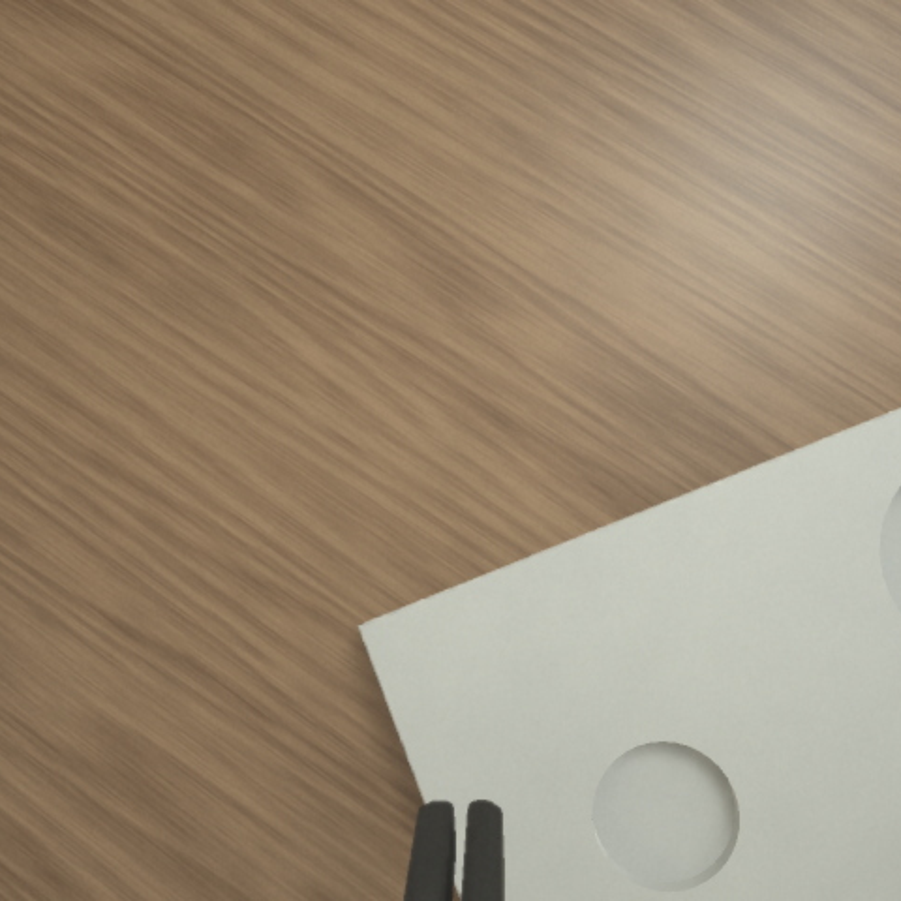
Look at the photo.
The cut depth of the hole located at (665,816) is 0.5 cm.
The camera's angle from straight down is 9°.
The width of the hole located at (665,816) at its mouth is 2.9 cm.
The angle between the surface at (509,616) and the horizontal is 0°.
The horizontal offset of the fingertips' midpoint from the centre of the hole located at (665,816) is 3.8 cm.
